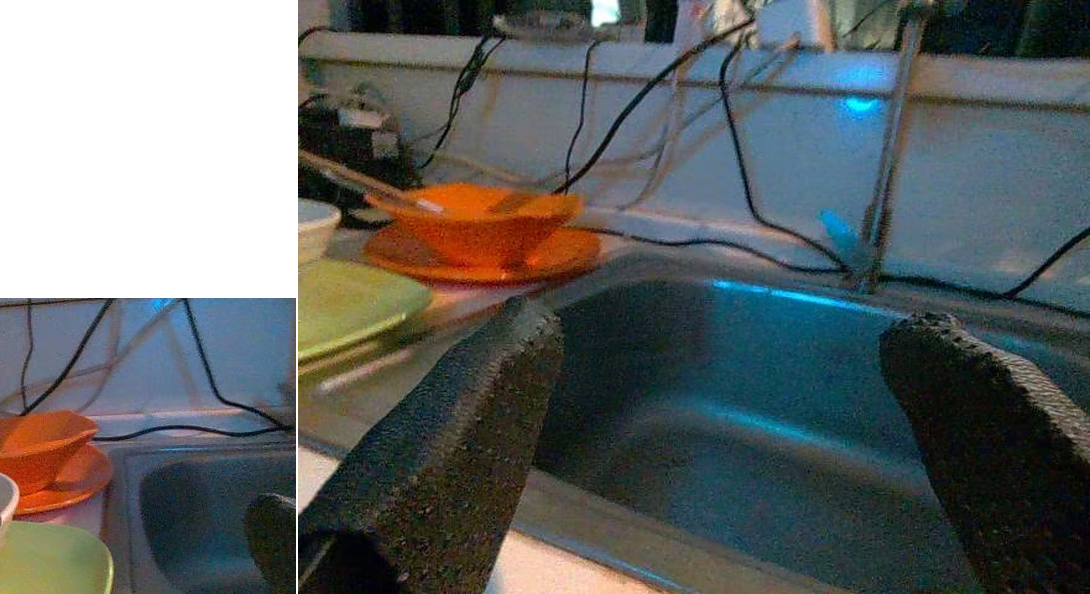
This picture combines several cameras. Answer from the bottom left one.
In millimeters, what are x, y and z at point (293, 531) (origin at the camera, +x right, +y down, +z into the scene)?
(30, 18, 86)

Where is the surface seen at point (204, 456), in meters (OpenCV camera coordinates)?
(0.068, 0.014, 0.517)

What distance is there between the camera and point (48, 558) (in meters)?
0.242

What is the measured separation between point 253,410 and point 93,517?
0.314 metres

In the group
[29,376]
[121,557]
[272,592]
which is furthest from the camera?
[29,376]

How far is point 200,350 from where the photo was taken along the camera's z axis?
0.510 metres

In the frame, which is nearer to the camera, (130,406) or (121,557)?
(121,557)

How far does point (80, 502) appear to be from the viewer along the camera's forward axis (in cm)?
37.0

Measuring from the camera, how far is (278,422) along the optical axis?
58.0 centimetres

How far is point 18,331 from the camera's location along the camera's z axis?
535 mm

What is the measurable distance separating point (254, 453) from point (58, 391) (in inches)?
10.89

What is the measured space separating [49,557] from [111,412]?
0.360 m

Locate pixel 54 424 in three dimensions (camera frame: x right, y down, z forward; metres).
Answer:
(-0.111, -0.025, 0.462)

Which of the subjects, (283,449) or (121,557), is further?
(283,449)

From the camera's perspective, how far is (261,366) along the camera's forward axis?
0.574 metres

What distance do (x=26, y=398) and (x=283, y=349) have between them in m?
0.352

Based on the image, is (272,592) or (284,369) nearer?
(272,592)

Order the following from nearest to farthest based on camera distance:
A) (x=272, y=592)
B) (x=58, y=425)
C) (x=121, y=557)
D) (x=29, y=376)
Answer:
(x=272, y=592) < (x=121, y=557) < (x=58, y=425) < (x=29, y=376)

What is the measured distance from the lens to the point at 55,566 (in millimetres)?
233

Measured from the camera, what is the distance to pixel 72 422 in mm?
453

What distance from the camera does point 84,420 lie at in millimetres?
441

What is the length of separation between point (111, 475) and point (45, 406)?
20.9cm

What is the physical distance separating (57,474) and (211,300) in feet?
1.020
